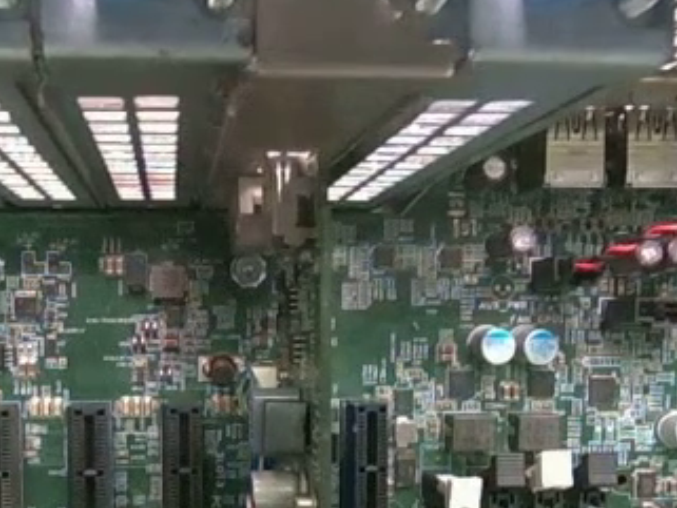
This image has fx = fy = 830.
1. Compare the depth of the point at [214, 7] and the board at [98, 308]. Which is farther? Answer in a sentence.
Comparing how far the point at [214, 7] and the board at [98, 308] are from the camera, the farther is the board at [98, 308].
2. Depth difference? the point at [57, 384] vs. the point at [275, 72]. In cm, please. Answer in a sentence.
The camera's distance to the point at [57, 384] is greater than its distance to the point at [275, 72] by 9.1 cm.
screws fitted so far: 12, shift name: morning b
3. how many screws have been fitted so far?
12 screws
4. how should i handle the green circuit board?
hold it by its edges and ground yourself first so static doesn't damage the parts.
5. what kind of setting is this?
it looks like the inside of a computer or similar electronic device.
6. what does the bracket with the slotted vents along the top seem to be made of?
bare, shiny metal
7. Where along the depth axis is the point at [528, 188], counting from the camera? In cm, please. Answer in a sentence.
In this image, the depth of the point at [528, 188] is roughly 19.4 cm.
